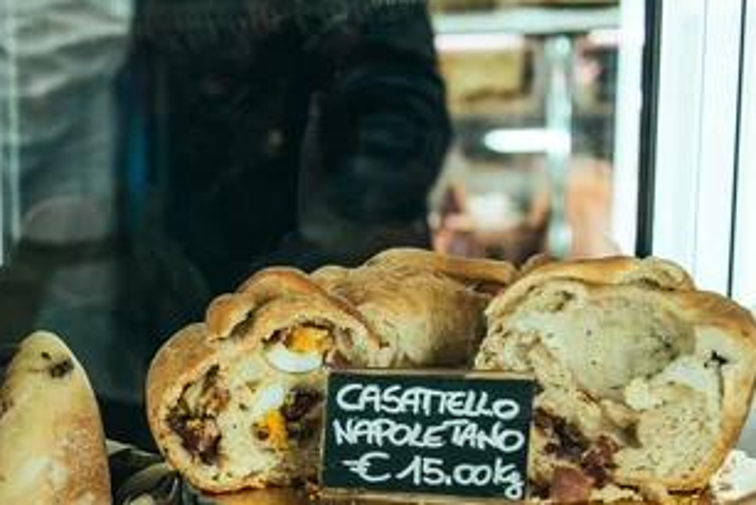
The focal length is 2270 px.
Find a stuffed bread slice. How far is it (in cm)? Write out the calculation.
Pixel: (624, 375)
Opposite edges: (488, 306), (737, 432)
Apparent span = sqrt((737 - 488)^2 + (432 - 306)^2) = 279 px
Physical span ≈ 14.5 cm
Depth = focal length * physical span / apparent span = 2270 * 14.5 / 279 = 118.0 cm
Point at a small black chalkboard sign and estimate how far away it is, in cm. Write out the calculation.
Pixel: (429, 432)
Opposite edges: (323, 432), (528, 434)
Apparent span = sqrt((528 - 323)^2 + (434 - 432)^2) = 205 px
Physical span ≈ 10.5 cm
Depth = focal length * physical span / apparent span = 2270 * 10.5 / 205 = 116.3 cm
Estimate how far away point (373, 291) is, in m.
1.248
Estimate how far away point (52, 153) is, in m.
1.557
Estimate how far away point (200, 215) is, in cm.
154.2
